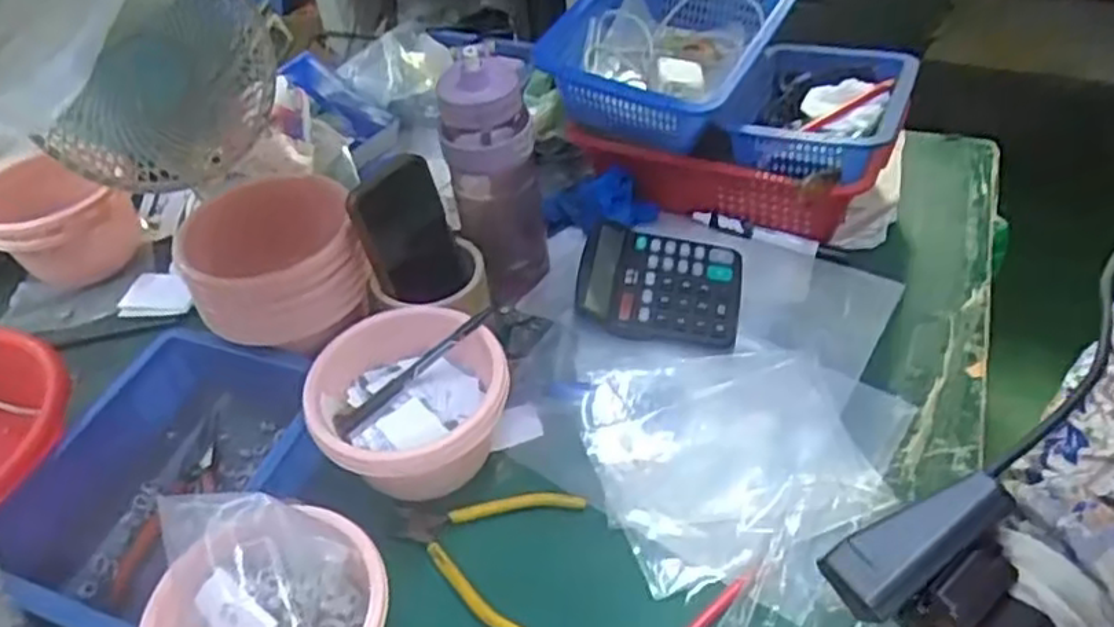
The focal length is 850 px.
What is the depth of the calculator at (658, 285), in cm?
78.5
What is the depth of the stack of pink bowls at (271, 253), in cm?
73.7
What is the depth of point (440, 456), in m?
0.626
